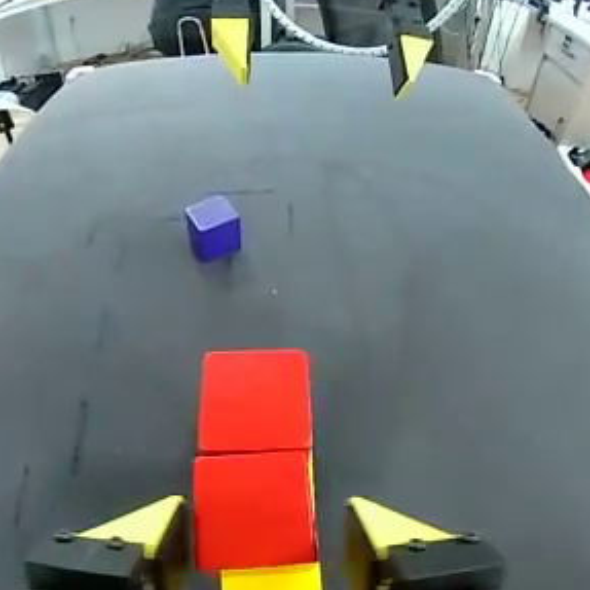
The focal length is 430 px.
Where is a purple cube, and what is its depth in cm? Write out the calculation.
Pixel: (210, 218)
Edges: (206, 197), (221, 257)
Apparent size = sqrt((221 - 206)^2 + (257 - 197)^2) = 62 px
Real size: about 4.5 cm
Depth = focal length * real size / apparent size = 430 * 4.5 / 62 = 31.2 cm
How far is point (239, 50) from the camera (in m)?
0.191
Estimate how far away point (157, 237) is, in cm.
32.6
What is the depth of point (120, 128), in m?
0.432
